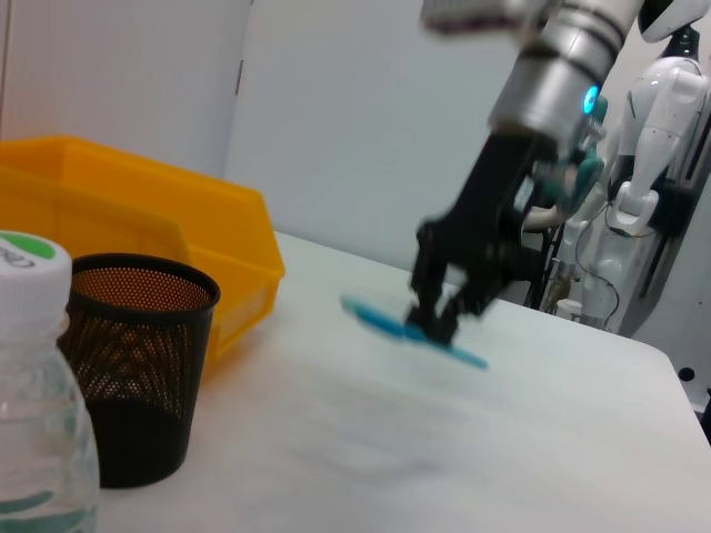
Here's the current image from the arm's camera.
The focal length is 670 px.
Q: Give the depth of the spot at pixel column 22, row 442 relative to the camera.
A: 6.6 inches
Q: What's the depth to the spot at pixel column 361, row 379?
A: 21.4 inches
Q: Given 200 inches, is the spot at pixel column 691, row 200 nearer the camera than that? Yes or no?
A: yes
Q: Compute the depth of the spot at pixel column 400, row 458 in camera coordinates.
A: 17.6 inches
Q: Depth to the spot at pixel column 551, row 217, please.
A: 63.6 inches
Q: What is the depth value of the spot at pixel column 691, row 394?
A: 77.7 inches
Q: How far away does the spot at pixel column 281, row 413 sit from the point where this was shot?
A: 18.4 inches
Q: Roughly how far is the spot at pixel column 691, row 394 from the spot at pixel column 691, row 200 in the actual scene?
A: 22.3 inches
